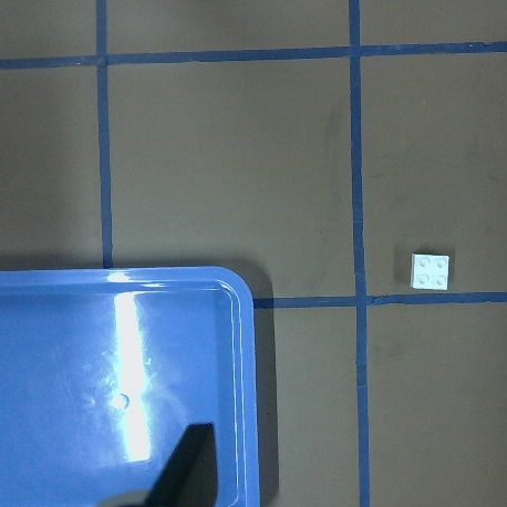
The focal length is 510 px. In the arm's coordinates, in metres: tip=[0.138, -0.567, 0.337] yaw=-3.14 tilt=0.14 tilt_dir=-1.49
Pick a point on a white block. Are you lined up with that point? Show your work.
White block: pixel (431, 269)
Where the gripper would land: (349, 315)
Gap right in the image ≈ 0.076 m
Gap up in the image ≈ 0.043 m
Image right, in the arm's axes = (cos(yaw), sin(yaw)) = (cos(-3.14), sin(-3.14)) = (-1.000, -0.002)
Image up, in the arm's axes = (-sin(yaw), cos(yaw)) = (0.002, -1.000)
Move = gap right · image right + gap up · image up = 0.076 · (-1.000, -0.002) + 0.043 · (0.002, -1.000) = (-0.076, -0.043) m
Goal = tip + move = (0.138, -0.567) + (-0.076, -0.043) = (0.062, -0.610) m
Length of the move = √((-0.076)² + (-0.043)²) = 0.087 m
Lined up (within 0.02 m)? 0.087 ≥ 0.02, so no
